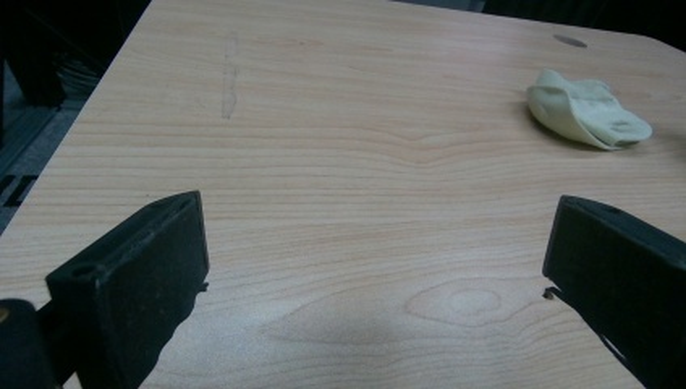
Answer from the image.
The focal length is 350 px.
<question>What's the camera's distance to point <266, 88> in centimetres?</question>
<answer>Estimated at 25.7 centimetres.</answer>
<question>Point <667, 347> or point <313, 172>, farther from camera?</question>
<answer>My answer is point <313, 172>.</answer>
<question>Which one is closer to the lens, point <550, 368> or point <612, 174>, in this image?</question>
<answer>I'd say point <550, 368>.</answer>
<question>is point <243, 106> nearer to camera compared to point <381, 59></question>
<answer>Yes.</answer>
